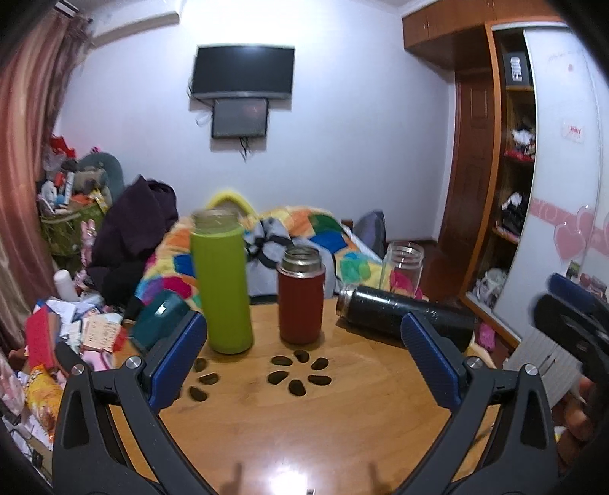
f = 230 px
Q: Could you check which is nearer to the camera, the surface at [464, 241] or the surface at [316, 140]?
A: surface at [316, 140]
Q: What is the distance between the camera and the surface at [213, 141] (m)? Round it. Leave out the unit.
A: 1.5
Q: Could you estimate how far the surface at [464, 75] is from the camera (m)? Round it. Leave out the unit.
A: 1.5
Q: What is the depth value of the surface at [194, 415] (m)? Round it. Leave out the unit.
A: 0.2
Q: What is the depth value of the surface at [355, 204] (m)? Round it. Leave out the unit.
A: 2.0
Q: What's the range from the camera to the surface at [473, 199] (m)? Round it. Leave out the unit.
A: 1.8
